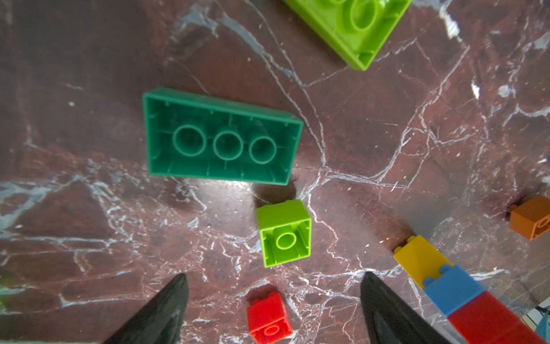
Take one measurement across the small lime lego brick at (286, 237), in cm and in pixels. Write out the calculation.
True size ≈ 3.7 cm
Opposite edges: (281, 203), (290, 261)
Size in pixels = √((290 - 281)² + (261 - 203)²) = 59 px
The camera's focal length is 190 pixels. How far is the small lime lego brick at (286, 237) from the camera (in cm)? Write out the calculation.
Distance from the camera = focal length · true size / size in pixels = 190 · 3.7 / 59 = 11.9 cm
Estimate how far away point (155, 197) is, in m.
0.11
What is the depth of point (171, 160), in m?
0.09
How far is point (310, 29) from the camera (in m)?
0.09
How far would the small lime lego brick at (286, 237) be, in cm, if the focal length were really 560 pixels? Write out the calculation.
Distance from the camera = focal length · true size / size in pixels = 560 · 3.7 / 59 = 35.1 cm
